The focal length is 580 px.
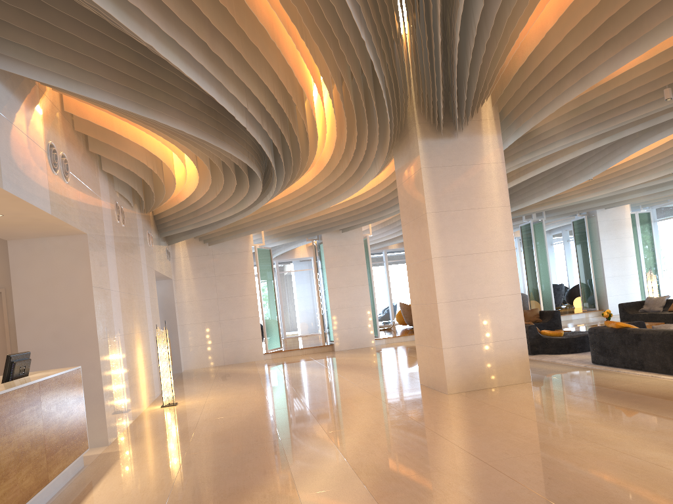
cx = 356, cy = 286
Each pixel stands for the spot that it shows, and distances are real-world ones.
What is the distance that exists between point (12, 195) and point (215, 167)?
21.3 feet

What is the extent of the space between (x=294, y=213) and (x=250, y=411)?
6.36 m

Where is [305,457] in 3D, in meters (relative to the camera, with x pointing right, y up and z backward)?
(-0.48, -1.61, -5.48)

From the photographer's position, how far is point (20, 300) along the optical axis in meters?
6.96

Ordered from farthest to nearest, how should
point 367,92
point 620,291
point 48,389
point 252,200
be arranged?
point 620,291, point 252,200, point 367,92, point 48,389

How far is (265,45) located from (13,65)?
220 cm

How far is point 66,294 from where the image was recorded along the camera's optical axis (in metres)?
7.07

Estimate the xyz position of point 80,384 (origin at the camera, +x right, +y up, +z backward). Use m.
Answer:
(-2.92, -1.05, -6.15)

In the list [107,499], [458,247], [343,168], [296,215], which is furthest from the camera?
[296,215]

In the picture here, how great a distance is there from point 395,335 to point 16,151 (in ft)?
47.7

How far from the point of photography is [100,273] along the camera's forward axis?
7.60 meters

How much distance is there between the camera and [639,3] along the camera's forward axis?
523cm

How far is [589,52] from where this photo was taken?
6.03 meters

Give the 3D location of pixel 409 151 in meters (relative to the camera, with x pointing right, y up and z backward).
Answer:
(0.76, 1.94, -8.46)

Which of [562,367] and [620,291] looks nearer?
[562,367]

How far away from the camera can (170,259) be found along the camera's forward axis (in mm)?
16269

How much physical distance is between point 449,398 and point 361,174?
450 centimetres

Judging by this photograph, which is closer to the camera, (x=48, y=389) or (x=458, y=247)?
(x=48, y=389)

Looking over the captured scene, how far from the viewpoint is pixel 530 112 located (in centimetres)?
778

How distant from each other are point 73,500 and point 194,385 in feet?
25.3

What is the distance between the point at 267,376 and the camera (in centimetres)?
1272

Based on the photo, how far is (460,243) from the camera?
8071mm

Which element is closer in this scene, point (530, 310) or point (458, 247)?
point (458, 247)
